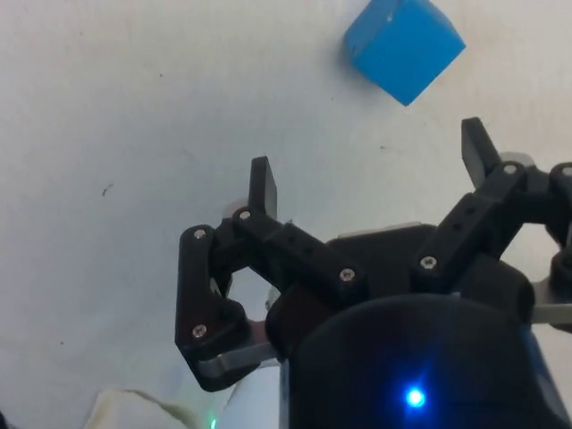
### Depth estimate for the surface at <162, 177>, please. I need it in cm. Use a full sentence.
From the lens, the surface at <162, 177> is about 43.8 cm away.

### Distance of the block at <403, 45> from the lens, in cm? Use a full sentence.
In this image, the depth of the block at <403, 45> is roughly 32.3 cm.

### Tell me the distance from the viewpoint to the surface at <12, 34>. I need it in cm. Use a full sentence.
Measured from the camera, the surface at <12, 34> is 36.3 cm away.

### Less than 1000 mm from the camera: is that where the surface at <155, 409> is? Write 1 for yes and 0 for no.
1

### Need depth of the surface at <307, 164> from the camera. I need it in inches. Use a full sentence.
The depth of the surface at <307, 164> is 16.9 in.

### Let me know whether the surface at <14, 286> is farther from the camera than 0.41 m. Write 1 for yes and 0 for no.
1

